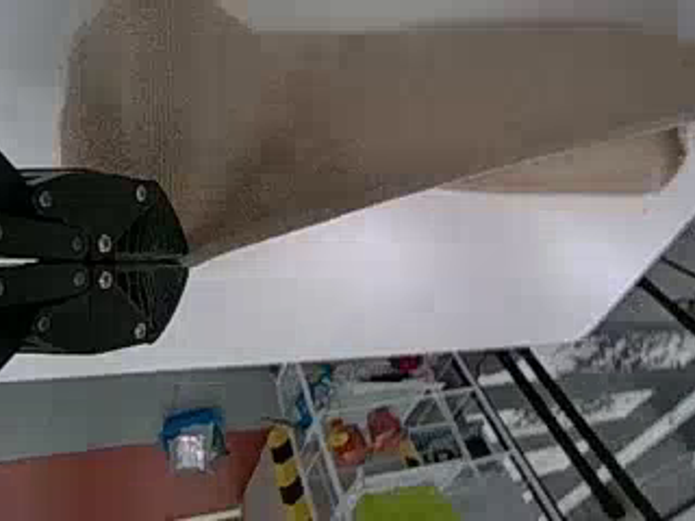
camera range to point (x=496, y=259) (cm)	59.9
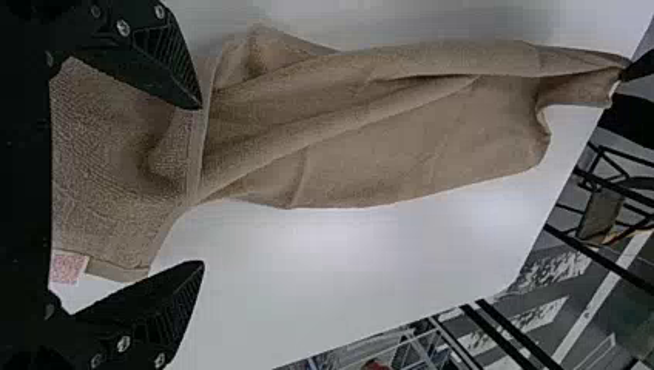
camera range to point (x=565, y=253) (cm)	310.5
